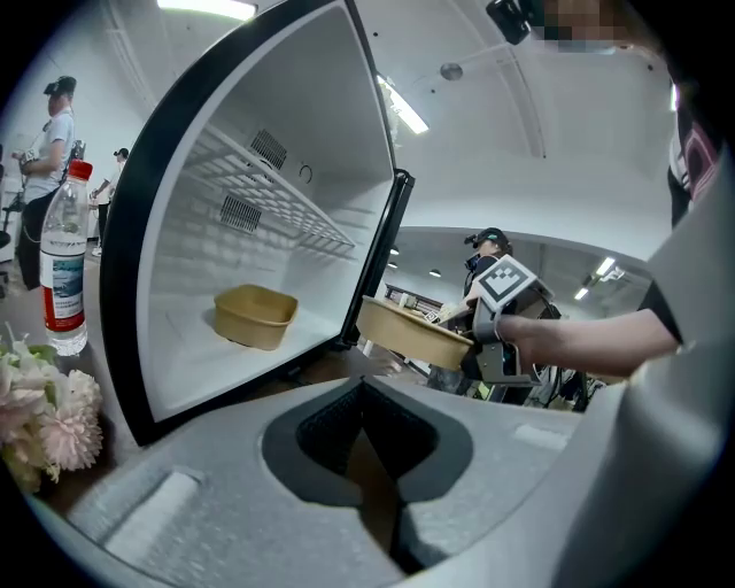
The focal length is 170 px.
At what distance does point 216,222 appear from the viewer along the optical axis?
241 millimetres

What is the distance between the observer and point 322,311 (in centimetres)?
43.1

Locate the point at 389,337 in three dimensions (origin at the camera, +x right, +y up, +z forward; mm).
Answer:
(30, -54, 198)

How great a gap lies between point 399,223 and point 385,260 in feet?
0.337

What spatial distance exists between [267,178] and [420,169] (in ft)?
11.068

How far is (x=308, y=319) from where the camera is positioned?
15.72 inches

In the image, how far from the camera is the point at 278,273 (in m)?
0.437

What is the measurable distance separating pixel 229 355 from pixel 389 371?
2125 mm

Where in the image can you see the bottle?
[67, 258]

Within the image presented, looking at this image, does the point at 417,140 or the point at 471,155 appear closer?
the point at 471,155

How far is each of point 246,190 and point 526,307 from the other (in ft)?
1.416

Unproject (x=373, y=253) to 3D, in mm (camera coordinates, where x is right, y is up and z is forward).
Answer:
(23, 96, 426)

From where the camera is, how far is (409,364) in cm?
242.3

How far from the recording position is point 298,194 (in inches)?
7.28

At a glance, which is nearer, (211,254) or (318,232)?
(211,254)

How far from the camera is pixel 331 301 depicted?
1.400 ft

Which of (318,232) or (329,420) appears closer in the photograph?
(329,420)

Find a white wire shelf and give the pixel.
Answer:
[287,213]

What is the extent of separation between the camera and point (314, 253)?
1.435 feet
